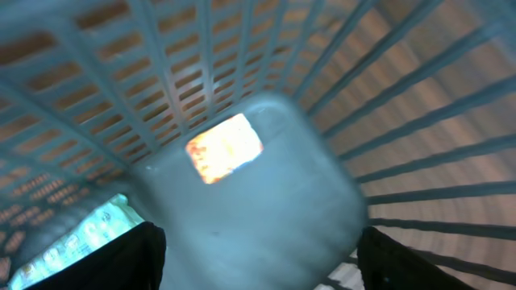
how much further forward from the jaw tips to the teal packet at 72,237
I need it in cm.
12 cm
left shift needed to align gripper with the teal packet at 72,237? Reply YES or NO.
YES
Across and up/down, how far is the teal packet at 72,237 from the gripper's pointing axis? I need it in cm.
18 cm to the left; 12 cm down
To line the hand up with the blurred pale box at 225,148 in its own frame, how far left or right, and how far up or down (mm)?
39 mm to the left; 65 mm down
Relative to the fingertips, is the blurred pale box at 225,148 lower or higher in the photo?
higher
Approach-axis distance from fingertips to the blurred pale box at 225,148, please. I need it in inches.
8 in
